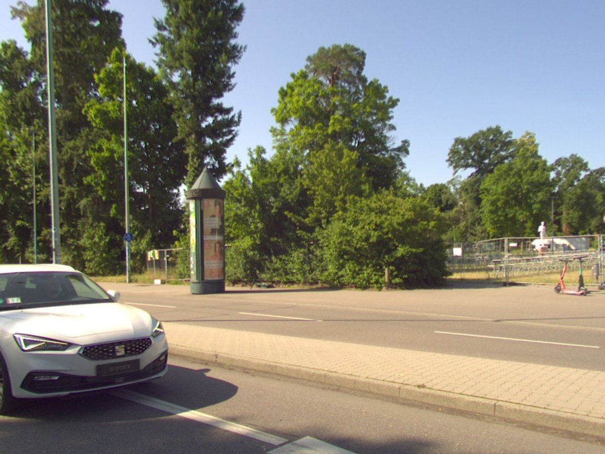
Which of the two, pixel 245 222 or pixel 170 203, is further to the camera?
pixel 170 203

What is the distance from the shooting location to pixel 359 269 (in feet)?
72.0

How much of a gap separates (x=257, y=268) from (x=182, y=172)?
47.5 ft

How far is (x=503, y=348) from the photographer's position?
876 cm

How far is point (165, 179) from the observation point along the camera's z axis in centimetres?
3737

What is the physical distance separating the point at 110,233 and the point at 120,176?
5.59m

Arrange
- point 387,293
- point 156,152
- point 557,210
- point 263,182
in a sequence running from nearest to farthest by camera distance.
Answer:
point 387,293 → point 263,182 → point 156,152 → point 557,210

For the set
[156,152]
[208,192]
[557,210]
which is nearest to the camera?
[208,192]

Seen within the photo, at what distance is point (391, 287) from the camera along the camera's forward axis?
21481 mm

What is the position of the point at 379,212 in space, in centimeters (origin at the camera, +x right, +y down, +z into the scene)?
(332, -59, 2258)

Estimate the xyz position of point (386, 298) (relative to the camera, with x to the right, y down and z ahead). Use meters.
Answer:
(3.04, 2.52, 18.78)

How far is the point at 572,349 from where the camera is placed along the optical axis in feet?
28.8

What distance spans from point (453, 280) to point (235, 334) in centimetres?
1979

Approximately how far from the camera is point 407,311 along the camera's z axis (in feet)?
49.2

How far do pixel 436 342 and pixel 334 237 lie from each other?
45.8 feet

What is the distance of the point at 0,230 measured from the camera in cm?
4826

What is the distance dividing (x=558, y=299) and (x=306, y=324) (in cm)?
942

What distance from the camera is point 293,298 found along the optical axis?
1938cm

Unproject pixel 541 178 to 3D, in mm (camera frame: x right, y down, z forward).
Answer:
(32422, -6298, 71798)

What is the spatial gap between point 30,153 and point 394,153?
3312 centimetres

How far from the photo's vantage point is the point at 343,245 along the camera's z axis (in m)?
22.3

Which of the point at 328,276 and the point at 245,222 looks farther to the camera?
the point at 245,222
